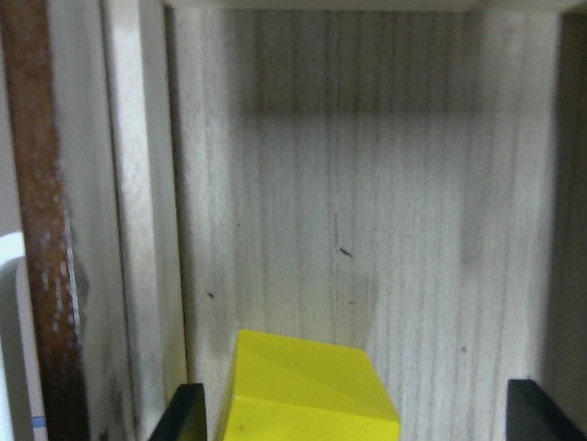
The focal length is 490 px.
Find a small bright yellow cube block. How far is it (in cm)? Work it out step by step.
Position in the image: (309, 407)
Edges: (230, 398), (400, 427)
Size in pixels = sqrt((400 - 230)^2 + (427 - 398)^2) = 172 px
Physical size: about 4.9 cm
Distance from the camera = focal length * physical size / size in pixels = 490 * 4.9 / 172 = 14.0 cm
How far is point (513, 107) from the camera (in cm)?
18.3
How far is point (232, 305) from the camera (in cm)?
18.2
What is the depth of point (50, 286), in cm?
10.1
